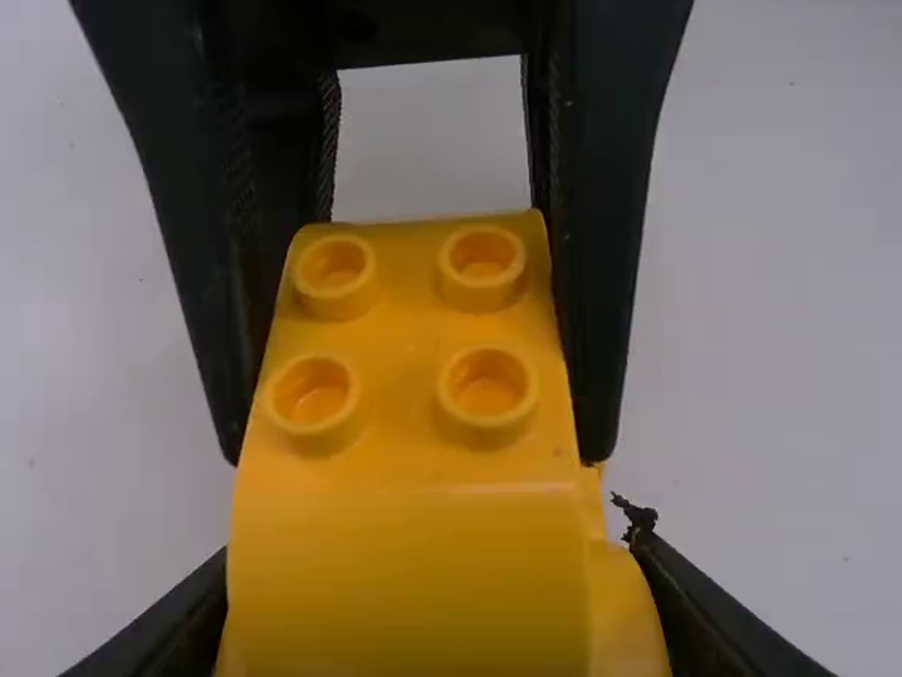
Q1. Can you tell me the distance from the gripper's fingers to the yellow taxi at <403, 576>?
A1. 40 millimetres

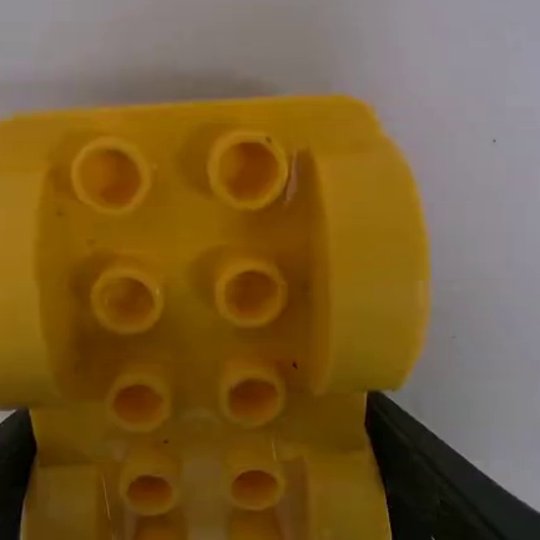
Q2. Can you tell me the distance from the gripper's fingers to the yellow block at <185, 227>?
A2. 49 millimetres

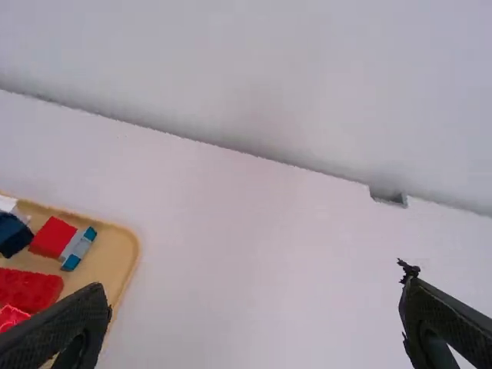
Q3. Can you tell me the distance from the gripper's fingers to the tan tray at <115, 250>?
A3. 286 millimetres

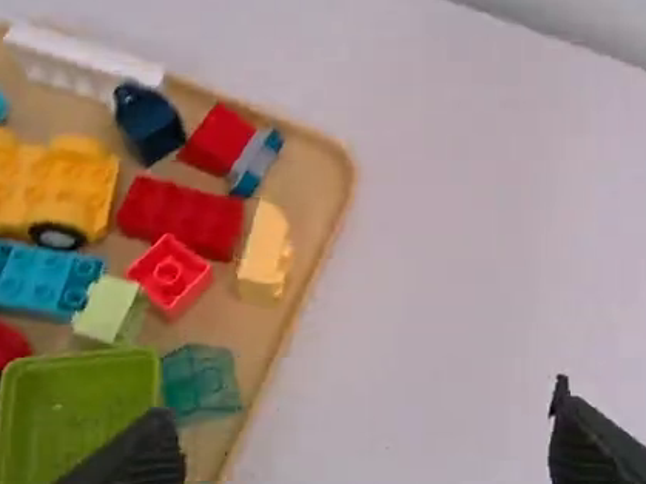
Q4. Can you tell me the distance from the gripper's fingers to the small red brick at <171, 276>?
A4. 246 millimetres

